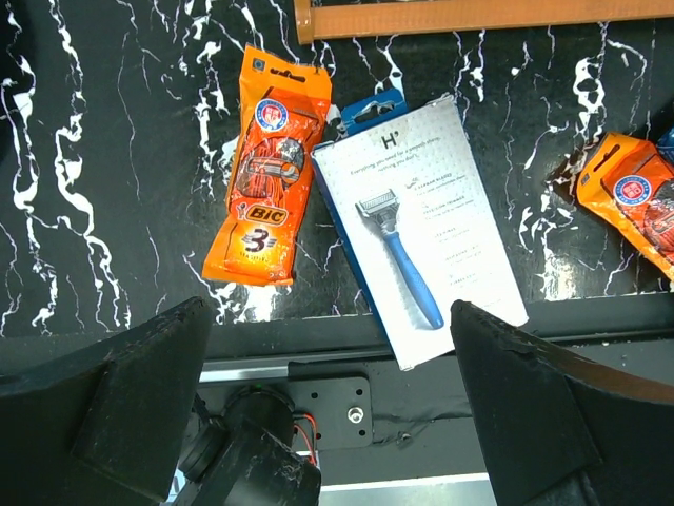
The surface at (462, 35) appears at a camera distance of three hundred twenty-seven millimetres.
The depth of the surface at (404, 415) is three hundred seventy-five millimetres.
Along the camera's viewing axis, the surface at (263, 114) is three hundred eight millimetres out.
The vector from the surface at (339, 241) to the surface at (462, 35) has a length of one hundred ninety-four millimetres.
